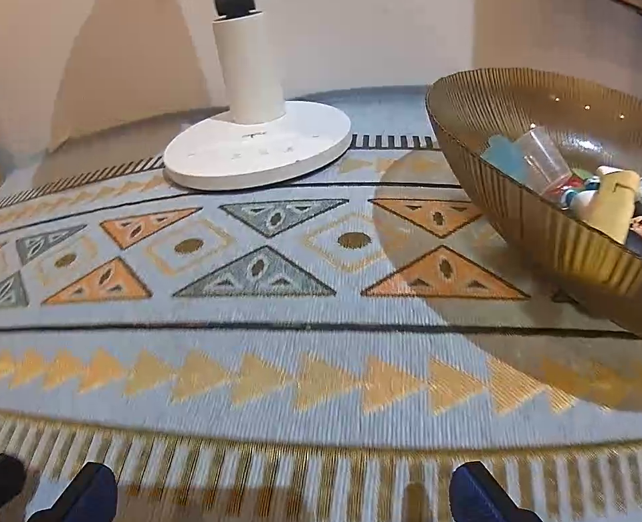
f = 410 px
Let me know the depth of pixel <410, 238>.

Roughly 23.0cm.

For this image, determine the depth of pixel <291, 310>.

Estimated at 19.3cm.

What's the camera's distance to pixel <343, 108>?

39.1cm, roughly.

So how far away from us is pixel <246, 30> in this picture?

Roughly 29.5cm from the viewpoint.

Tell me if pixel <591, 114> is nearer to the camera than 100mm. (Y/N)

N

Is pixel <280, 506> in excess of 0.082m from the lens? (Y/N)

Y

